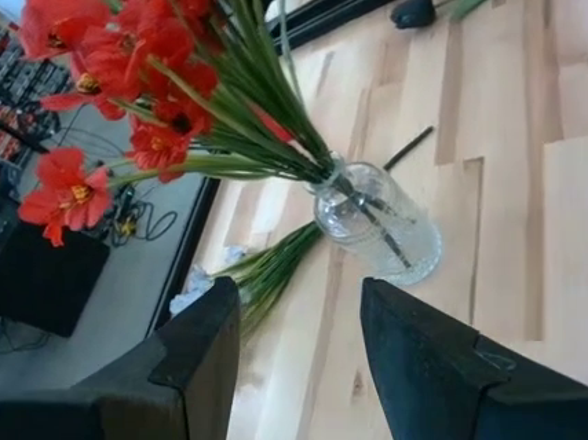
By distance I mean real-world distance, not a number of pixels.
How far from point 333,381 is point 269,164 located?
199 millimetres

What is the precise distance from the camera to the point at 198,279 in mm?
514

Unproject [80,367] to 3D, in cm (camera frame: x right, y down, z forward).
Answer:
(-113.9, 78.9, 228.9)

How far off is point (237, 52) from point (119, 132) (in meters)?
3.488

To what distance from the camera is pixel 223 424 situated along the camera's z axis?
0.281ft

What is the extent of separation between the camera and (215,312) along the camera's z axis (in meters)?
0.083

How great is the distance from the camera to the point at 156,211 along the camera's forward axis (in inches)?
102.90

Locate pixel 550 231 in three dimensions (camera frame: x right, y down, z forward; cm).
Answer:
(17.7, 0.8, 32.1)

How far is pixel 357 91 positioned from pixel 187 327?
500 millimetres

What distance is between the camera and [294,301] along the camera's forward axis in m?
0.436

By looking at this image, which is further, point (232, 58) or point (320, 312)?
point (320, 312)

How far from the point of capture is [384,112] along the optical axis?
0.487 meters

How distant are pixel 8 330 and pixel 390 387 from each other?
325.3 centimetres

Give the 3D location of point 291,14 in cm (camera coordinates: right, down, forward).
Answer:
(-0.6, -32.6, 70.3)

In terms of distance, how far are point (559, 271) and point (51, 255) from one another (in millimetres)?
2674

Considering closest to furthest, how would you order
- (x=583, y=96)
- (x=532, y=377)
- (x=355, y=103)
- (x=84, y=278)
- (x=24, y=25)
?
(x=532, y=377), (x=24, y=25), (x=583, y=96), (x=355, y=103), (x=84, y=278)

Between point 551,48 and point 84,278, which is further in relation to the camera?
point 84,278

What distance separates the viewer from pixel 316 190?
1.000 ft

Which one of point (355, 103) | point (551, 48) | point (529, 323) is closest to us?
point (529, 323)

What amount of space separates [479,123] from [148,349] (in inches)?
15.63

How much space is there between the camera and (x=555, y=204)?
328 mm

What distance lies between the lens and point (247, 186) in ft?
1.916

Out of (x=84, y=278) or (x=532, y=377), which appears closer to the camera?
(x=532, y=377)
